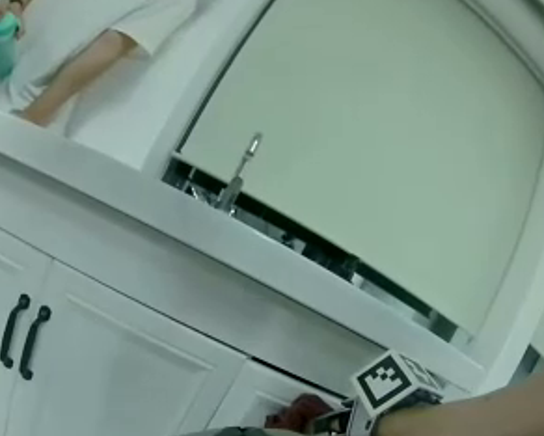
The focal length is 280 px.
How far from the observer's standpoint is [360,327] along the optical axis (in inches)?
12.70

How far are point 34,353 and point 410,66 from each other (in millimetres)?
1509

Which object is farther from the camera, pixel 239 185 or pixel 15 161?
pixel 239 185

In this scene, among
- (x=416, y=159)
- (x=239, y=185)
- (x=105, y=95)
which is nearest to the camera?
(x=239, y=185)

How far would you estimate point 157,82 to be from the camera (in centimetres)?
79.1

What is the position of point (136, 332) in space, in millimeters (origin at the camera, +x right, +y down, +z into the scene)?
(-168, 137, 302)

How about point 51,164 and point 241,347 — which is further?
point 241,347

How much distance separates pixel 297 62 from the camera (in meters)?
1.054

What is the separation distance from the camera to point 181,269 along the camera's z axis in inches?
12.56

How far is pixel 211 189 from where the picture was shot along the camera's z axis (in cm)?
99.0

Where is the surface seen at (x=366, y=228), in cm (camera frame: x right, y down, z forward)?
(34.1, 2.9, 102.5)

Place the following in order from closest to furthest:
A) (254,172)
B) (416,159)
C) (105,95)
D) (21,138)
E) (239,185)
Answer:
(21,138) → (239,185) → (105,95) → (254,172) → (416,159)

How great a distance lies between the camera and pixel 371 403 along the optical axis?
26.3cm

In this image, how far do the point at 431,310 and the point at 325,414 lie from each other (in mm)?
993

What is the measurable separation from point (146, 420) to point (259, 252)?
282mm

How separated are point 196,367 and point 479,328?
1.373m

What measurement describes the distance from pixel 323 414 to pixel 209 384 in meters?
0.162

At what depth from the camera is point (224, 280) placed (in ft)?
1.075

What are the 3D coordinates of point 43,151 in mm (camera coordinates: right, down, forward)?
(-250, -90, 266)

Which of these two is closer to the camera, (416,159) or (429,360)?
(429,360)

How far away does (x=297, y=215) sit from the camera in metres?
0.980

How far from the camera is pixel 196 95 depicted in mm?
910

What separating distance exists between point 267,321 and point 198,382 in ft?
0.409
